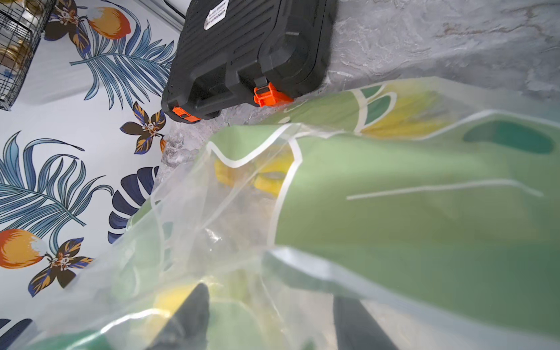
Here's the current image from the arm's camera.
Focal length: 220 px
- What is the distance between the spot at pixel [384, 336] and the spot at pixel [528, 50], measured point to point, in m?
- 0.234 m
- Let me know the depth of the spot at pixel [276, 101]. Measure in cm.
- 30.6 cm
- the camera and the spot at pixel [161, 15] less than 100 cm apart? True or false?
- true
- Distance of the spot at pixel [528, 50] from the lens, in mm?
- 176 mm
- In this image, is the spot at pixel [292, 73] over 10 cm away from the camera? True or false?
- true
